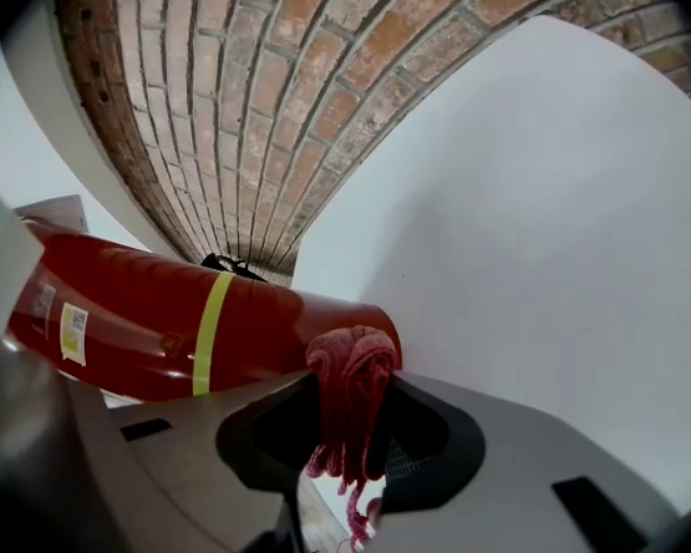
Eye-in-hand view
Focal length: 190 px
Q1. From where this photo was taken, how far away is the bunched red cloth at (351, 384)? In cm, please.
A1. 8 cm

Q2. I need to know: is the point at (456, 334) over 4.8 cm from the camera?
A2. Yes

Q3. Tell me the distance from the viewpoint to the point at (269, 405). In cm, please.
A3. 6 cm

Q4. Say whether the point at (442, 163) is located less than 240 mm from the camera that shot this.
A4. Yes

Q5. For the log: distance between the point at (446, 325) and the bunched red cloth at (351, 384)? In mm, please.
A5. 85 mm

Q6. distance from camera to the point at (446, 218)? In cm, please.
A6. 15 cm

